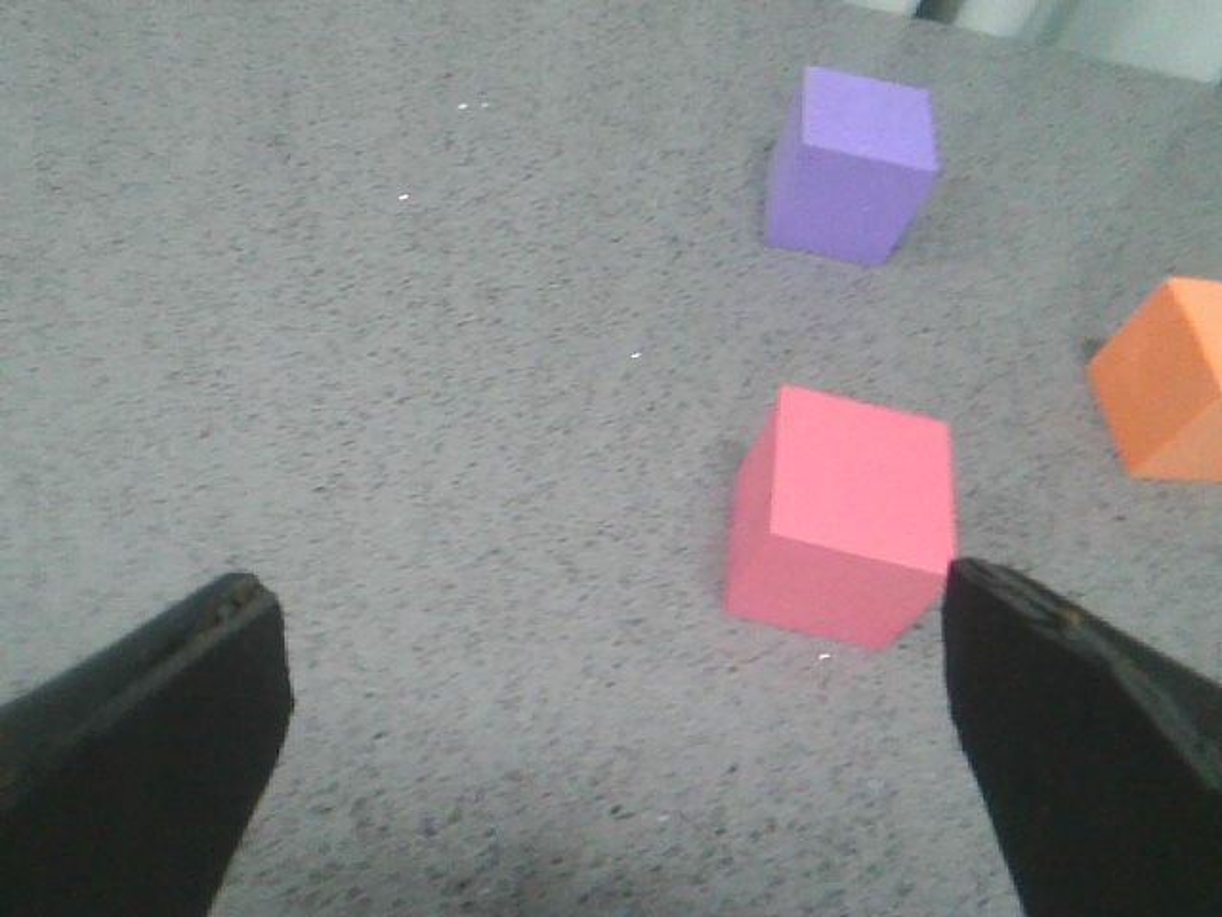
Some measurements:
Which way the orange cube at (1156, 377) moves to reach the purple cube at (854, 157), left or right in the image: left.
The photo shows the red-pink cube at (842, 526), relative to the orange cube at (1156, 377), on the left.
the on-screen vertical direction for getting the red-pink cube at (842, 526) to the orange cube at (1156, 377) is up
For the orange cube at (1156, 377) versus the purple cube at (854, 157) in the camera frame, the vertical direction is down.
